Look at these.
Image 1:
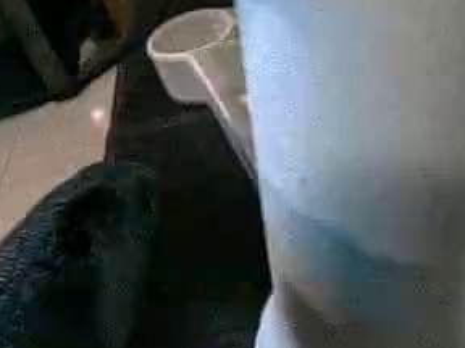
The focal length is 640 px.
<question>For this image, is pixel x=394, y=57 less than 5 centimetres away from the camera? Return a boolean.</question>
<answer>False</answer>
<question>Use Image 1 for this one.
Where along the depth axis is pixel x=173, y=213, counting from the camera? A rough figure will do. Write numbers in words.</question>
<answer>Thirty centimetres.</answer>
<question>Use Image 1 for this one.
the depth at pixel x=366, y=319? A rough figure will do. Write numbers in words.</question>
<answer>Nine centimetres.</answer>
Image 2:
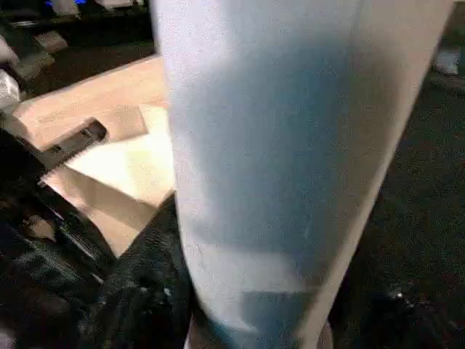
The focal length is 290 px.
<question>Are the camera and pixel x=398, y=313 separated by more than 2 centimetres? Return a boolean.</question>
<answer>True</answer>
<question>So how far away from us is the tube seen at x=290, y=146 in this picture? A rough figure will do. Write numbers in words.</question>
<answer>Four centimetres.</answer>
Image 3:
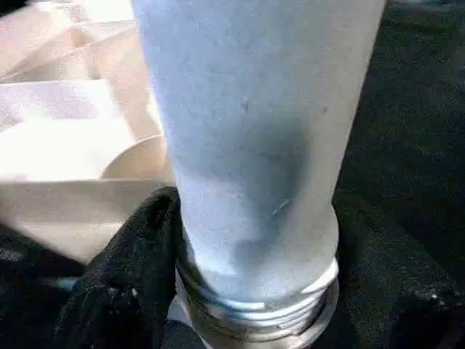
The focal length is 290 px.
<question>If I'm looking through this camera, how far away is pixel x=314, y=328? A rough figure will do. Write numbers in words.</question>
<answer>Nine centimetres.</answer>
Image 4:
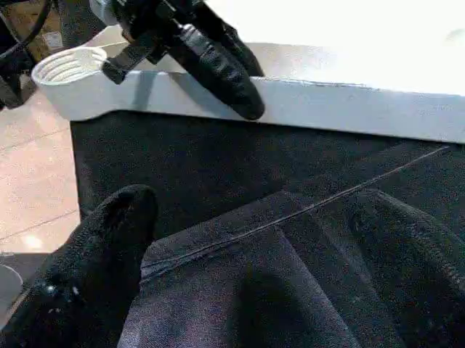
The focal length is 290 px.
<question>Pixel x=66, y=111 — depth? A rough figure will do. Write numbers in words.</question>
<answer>Twenty-two centimetres.</answer>
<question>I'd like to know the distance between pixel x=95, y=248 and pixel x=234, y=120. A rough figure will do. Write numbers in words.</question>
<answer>Seventeen centimetres.</answer>
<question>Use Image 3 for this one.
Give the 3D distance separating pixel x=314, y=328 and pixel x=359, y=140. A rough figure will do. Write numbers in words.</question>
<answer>Fifteen centimetres.</answer>
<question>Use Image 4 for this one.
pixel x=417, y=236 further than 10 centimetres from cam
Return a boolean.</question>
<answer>False</answer>
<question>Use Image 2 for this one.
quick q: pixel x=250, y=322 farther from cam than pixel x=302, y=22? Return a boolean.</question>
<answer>True</answer>
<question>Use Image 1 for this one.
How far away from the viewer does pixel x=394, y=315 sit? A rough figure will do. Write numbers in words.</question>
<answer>Nine centimetres.</answer>
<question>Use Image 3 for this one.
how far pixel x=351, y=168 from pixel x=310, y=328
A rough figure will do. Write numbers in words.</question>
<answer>Twelve centimetres.</answer>
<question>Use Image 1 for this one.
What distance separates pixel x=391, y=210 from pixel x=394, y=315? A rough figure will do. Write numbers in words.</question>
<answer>Two centimetres.</answer>
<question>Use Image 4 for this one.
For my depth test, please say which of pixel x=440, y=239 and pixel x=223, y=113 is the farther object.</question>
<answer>Pixel x=223, y=113.</answer>
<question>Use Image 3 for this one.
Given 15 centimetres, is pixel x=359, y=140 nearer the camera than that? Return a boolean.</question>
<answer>False</answer>
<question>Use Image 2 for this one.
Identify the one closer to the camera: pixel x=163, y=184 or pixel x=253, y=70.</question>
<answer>Pixel x=253, y=70.</answer>
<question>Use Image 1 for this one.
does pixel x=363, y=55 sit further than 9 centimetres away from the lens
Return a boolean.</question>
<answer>False</answer>
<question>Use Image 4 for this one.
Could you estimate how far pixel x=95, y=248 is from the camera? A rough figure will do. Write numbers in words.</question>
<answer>Six centimetres.</answer>
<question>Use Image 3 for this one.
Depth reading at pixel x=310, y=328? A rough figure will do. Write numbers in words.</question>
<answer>Nine centimetres.</answer>
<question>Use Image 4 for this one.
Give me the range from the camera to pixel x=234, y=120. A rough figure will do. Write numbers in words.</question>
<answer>Twenty-two centimetres.</answer>
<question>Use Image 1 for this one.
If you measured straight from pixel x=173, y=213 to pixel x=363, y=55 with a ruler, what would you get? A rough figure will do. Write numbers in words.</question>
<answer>Twenty-four centimetres.</answer>
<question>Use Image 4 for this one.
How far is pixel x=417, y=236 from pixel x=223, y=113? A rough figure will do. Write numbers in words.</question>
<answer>Seventeen centimetres.</answer>
